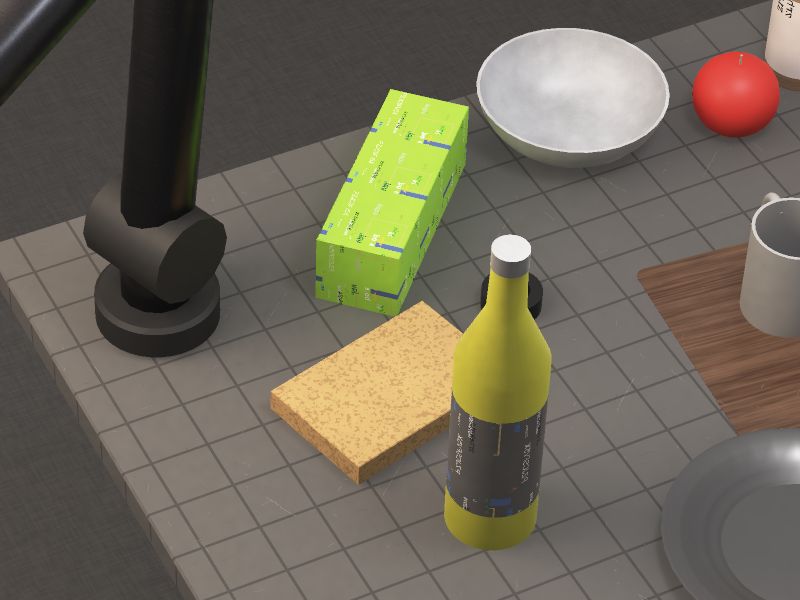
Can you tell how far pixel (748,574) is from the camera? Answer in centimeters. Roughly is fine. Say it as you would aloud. two hundred thirty-seven centimetres
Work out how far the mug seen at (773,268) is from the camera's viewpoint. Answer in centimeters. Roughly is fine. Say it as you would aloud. two hundred fifty-two centimetres
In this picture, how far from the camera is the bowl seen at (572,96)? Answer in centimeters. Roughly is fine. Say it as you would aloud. two hundred seventy-nine centimetres
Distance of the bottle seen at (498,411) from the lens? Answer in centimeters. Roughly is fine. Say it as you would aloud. two hundred twenty-seven centimetres
